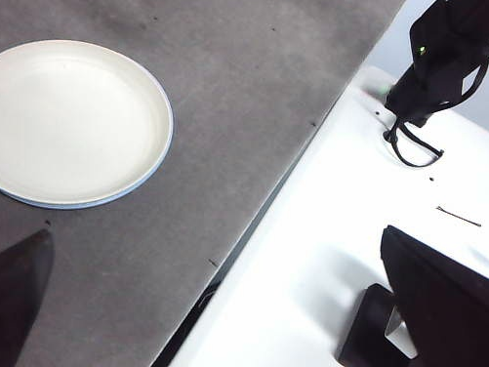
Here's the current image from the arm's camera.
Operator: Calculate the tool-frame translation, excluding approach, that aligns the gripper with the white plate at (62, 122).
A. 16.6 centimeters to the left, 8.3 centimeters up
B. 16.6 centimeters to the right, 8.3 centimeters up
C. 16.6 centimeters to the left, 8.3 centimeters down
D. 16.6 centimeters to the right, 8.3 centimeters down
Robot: C
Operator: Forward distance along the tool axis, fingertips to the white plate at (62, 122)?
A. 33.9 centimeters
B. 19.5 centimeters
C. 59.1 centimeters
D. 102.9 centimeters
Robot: A
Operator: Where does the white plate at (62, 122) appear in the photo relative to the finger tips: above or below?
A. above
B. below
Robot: A
